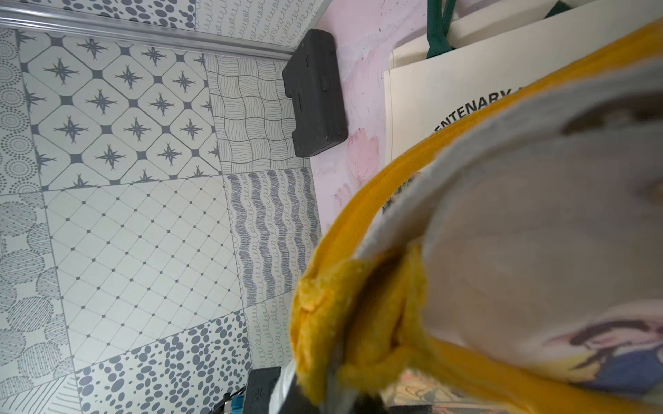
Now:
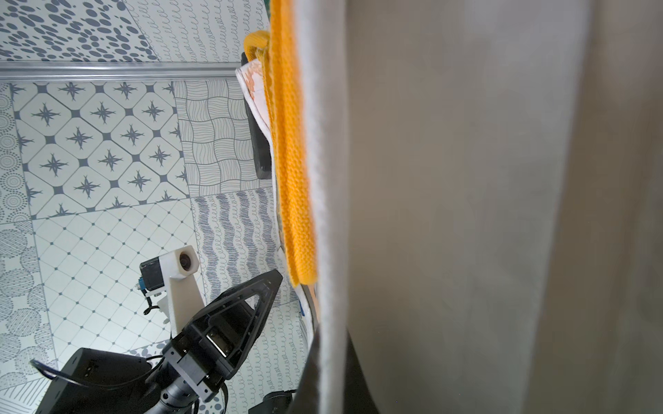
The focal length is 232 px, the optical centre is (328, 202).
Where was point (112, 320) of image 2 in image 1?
[139, 307]
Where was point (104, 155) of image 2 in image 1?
[130, 123]
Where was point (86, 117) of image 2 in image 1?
[110, 79]
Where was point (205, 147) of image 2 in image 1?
[237, 124]
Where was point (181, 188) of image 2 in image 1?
[214, 164]
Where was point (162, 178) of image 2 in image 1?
[193, 152]
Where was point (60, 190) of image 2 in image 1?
[78, 159]
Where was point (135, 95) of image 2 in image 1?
[165, 63]
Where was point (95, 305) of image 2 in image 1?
[119, 290]
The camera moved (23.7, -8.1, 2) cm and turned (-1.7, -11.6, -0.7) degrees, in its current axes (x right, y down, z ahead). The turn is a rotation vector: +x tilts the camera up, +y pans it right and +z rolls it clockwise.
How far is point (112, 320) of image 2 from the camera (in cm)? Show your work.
Match in image 1: (139, 307)
Lens distortion: small, but non-square pixels can throw off triangulation
Depth: about 59.8 cm
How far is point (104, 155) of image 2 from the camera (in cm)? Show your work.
Match in image 1: (130, 123)
Lens distortion: small
With the camera's turn undone = (130, 123) rotated by (1.7, 11.6, 0.7) degrees = (199, 124)
Shift in x = 199 - 104 = 95 px
Pixels from centre = 199 - 328 = -129 px
Depth = (focal length * move right - pixels from centre * move ahead) / shift = (232 * 23.7 - (-129) * 2) / 95 = (5498.4 - (-258)) / 95 = 5756.4 / 95 = 60.6 cm
